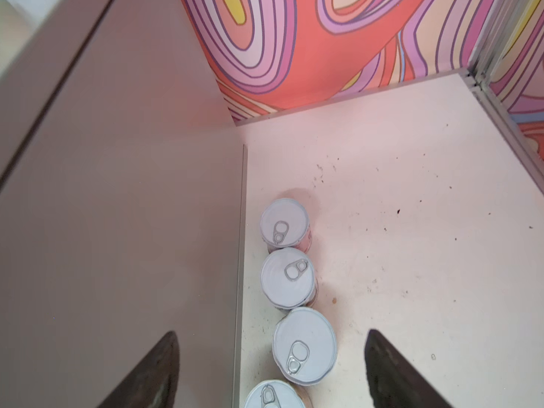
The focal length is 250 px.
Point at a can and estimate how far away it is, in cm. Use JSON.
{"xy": [303, 339], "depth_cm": 29.5}
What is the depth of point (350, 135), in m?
0.496
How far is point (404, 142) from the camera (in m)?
0.458
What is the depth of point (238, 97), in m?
0.577
